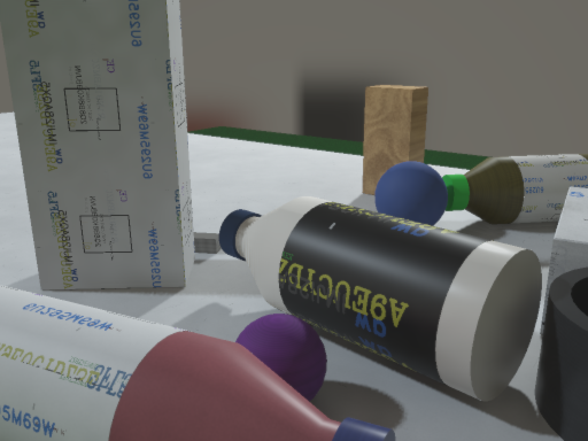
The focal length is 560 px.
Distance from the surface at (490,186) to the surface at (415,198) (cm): 7 cm
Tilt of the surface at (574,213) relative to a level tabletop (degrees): 0 degrees
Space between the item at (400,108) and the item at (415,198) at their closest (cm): 6 cm
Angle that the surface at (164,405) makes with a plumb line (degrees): 48 degrees
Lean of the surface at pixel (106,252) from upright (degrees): 0 degrees
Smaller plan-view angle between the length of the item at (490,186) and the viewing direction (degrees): 81 degrees
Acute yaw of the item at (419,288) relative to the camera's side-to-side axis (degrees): 44 degrees
